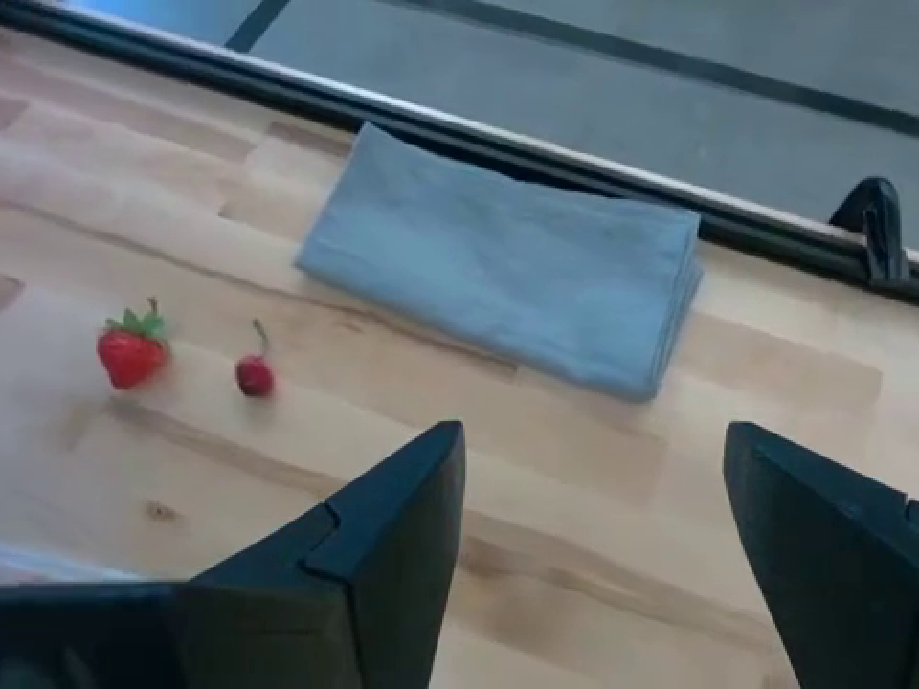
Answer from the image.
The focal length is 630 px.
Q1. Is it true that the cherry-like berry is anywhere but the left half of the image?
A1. No.

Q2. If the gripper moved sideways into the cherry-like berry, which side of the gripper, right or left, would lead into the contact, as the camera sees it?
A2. Left.

